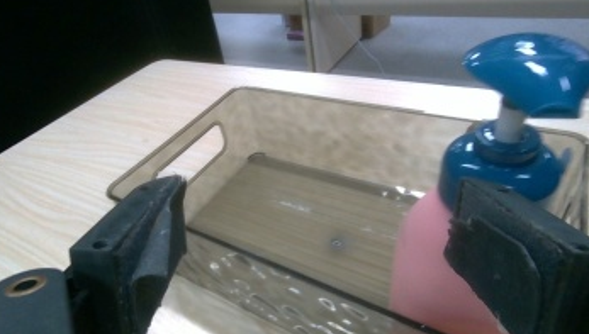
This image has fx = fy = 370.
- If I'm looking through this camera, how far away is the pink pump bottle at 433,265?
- 14.5 cm.
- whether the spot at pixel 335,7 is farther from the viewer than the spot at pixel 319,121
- Yes.
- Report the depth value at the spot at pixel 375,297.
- 24.0 cm.
